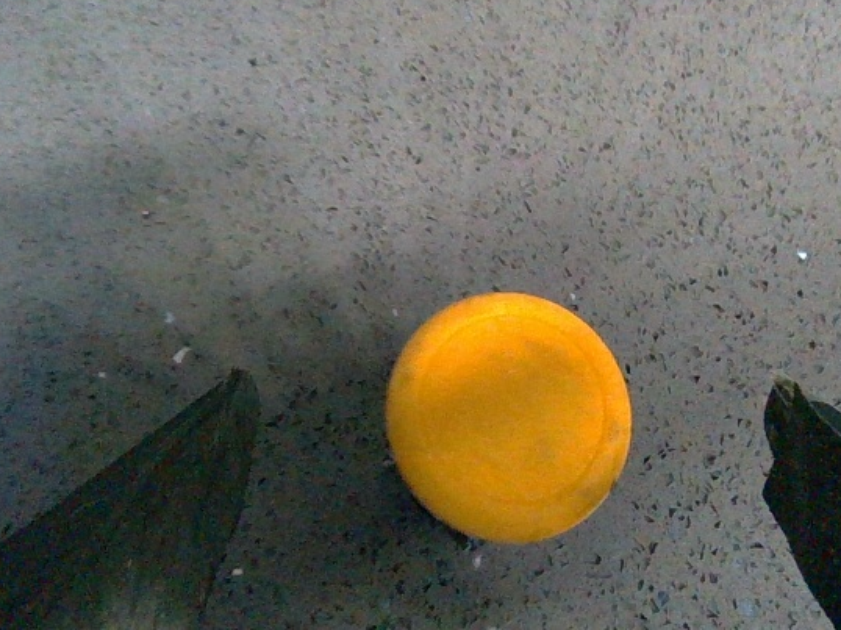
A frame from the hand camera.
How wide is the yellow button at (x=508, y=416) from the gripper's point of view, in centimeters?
3.6
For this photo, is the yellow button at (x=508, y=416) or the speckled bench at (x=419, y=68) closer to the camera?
yellow button
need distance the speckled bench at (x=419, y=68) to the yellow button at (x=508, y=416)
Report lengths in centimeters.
15.1
